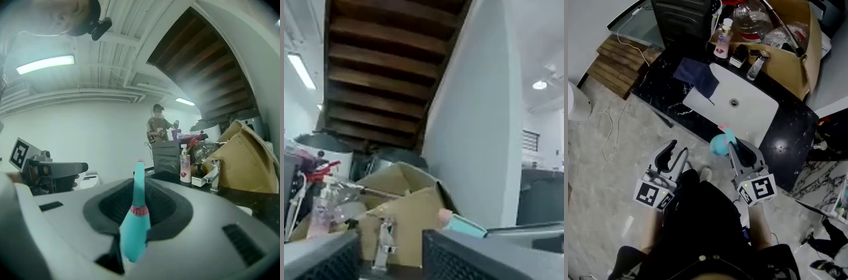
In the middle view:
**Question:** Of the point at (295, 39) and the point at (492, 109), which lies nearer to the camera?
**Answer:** The point at (492, 109) is the nearer one.

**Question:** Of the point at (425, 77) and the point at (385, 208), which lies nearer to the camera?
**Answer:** The point at (385, 208) is the nearer one.

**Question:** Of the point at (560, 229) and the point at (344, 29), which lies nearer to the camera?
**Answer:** The point at (560, 229) is the nearer one.

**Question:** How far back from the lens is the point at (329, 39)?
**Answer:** 1.68 meters, roughly.

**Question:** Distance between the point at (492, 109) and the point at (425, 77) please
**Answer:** They're about 0.99 meters apart.

